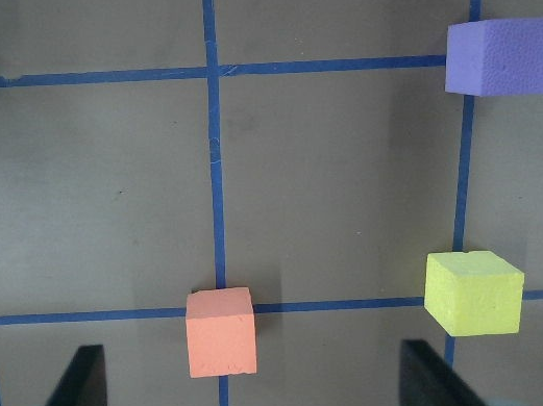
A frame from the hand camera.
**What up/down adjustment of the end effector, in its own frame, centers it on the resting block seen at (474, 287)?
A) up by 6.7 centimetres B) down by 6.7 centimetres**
B

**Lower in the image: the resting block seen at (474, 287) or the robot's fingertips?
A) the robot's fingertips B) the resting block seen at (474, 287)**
A

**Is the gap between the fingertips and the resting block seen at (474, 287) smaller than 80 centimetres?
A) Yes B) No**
A

